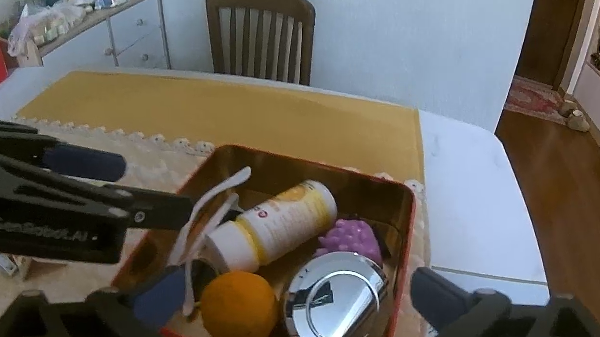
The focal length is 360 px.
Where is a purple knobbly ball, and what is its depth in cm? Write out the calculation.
Pixel: (350, 236)
Edges: (320, 236), (377, 243)
Size in pixels = √((377 − 320)² + (243 − 236)²) = 57 px
Real size ≈ 4.5 cm
Depth = focal length × real size ÷ size in pixels = 360 × 4.5 ÷ 57 = 28.4 cm
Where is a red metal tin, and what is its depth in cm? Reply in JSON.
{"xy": [409, 223], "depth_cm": 26.4}
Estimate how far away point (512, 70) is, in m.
1.039
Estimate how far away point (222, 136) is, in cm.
44.2
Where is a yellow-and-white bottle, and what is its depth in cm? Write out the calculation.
Pixel: (278, 223)
Edges: (208, 261), (333, 199)
Size in pixels = √((333 − 208)² + (261 − 199)²) = 140 px
Real size ≈ 11.3 cm
Depth = focal length × real size ÷ size in pixels = 360 × 11.3 ÷ 140 = 29.1 cm
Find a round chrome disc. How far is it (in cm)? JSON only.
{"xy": [336, 306], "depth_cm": 22.5}
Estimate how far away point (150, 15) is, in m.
1.105
